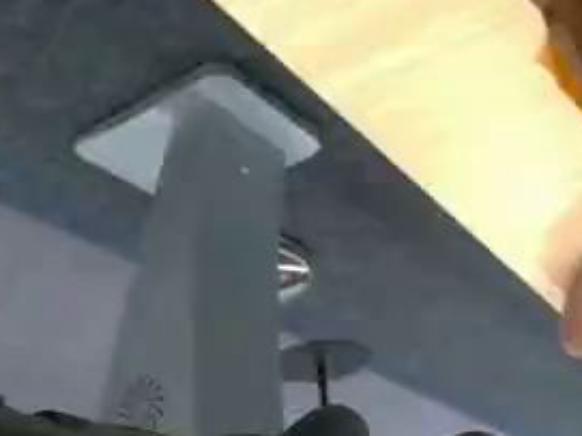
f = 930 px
**Question:** From the camera's point of view, how much farther is point 202,422 than point 239,1? Say it as you would aloud.
**Answer:** Nine hundred twenty-one millimetres

**Question:** From the camera's point of view, how much farther is point 490,417 than point 424,24? Say it as you would aloud.
**Answer:** Two thousand eight hundred fourteen millimetres

**Question:** Give an estimate of the distance between point 490,417 and point 239,1. Say it as you would aloud.
**Answer:** Three thousand twenty-seven millimetres

**Question:** Not the pixel distance, the real one: how far is point 424,24 from point 202,422? Say it as you would aloud.
**Answer:** Nine hundred eighty-two millimetres

